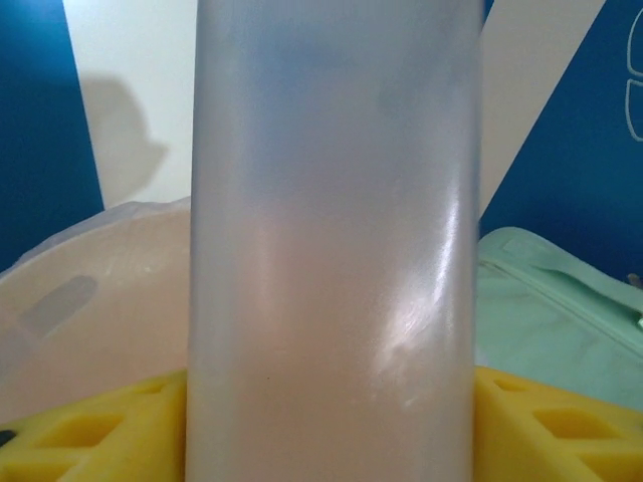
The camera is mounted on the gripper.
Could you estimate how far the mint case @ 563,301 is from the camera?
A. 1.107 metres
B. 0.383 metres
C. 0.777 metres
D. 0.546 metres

B

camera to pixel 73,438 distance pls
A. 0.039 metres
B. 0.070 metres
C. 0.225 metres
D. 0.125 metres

B

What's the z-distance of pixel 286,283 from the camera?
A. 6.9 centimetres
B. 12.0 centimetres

A

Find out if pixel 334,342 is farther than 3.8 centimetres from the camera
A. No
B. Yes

B

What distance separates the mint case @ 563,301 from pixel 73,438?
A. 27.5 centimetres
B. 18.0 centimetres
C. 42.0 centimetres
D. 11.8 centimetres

C

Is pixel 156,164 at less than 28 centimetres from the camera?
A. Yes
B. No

B

